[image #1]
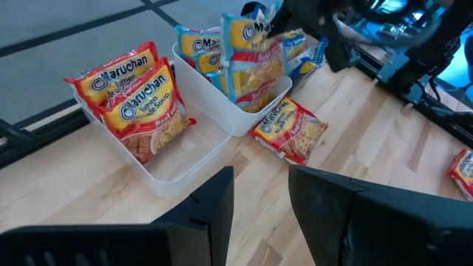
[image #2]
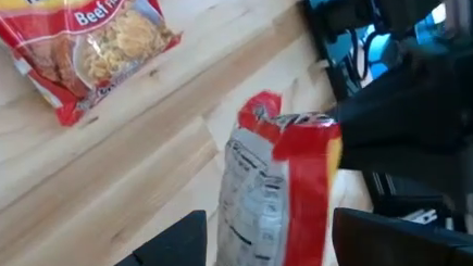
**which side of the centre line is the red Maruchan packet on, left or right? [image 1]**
left

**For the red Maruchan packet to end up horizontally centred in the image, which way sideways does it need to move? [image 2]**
right

